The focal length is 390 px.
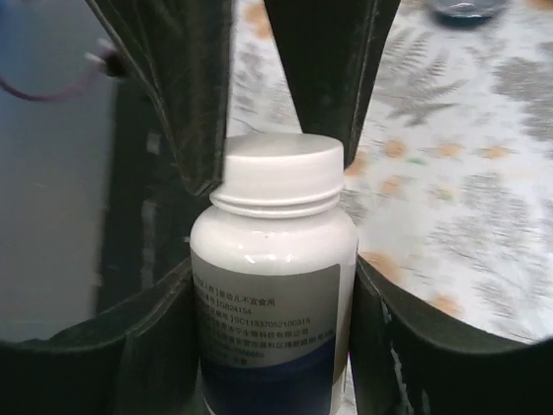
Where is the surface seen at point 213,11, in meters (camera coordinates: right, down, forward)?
(-0.013, -0.040, 0.080)

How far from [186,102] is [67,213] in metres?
0.364

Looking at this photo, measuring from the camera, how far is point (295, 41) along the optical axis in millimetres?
122

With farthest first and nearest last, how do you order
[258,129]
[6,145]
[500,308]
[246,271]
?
[6,145] > [258,129] > [500,308] > [246,271]

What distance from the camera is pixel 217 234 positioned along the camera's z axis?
103 millimetres

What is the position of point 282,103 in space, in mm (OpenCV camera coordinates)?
(7, -105, 391)

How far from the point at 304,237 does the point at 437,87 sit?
31.1 cm

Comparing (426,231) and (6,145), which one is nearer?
(426,231)

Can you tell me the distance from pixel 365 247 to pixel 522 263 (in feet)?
0.354

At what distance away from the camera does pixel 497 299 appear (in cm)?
25.8

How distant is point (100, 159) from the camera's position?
1.392 feet

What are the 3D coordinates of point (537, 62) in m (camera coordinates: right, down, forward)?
(0.230, -0.127, 0.336)

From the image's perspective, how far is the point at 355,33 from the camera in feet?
0.342

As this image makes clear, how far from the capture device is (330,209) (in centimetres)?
10.7

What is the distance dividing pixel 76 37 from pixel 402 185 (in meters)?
0.509

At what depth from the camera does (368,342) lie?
106mm

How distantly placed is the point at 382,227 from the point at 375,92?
0.140 metres

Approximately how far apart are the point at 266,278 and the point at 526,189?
10.70 inches

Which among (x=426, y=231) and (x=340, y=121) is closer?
(x=340, y=121)

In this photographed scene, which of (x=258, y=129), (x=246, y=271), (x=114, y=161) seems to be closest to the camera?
(x=246, y=271)

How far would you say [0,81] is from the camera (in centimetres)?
55.6

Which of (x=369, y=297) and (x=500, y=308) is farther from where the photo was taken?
(x=500, y=308)

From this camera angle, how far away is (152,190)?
1.258 ft
